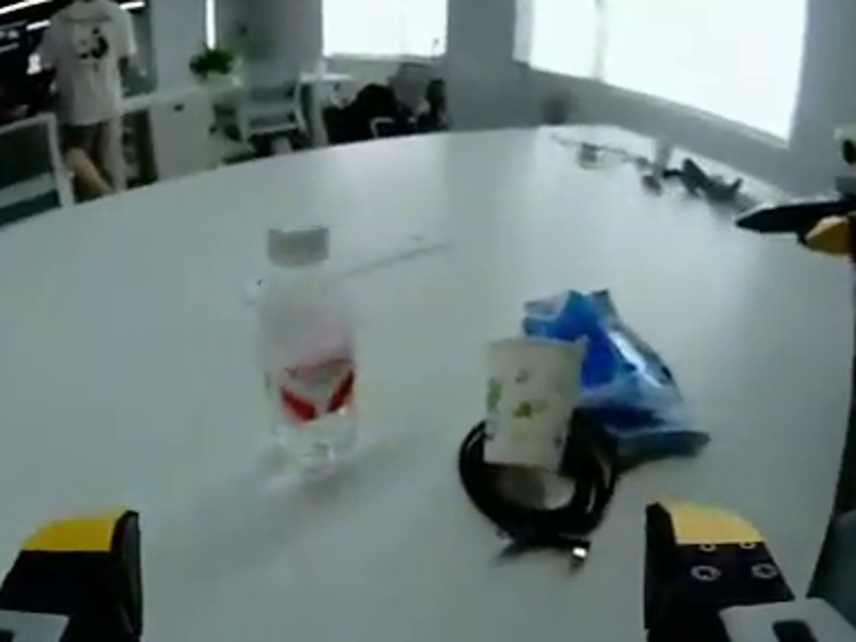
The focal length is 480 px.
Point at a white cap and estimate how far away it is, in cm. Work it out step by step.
Location: (295, 248)
Opposite edges: (268, 246), (328, 246)
Size in the image = 328 - 268 = 60 px
Real size ~ 3.1 cm
Distance from the camera = focal length * real size / size in the image = 480 * 3.1 / 60 = 24.8 cm
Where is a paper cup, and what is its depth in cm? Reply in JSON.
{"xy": [533, 388], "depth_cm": 28.5}
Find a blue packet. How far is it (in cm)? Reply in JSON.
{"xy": [631, 393], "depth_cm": 32.4}
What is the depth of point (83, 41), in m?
1.726
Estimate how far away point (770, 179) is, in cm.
158.9
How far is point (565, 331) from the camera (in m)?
0.415
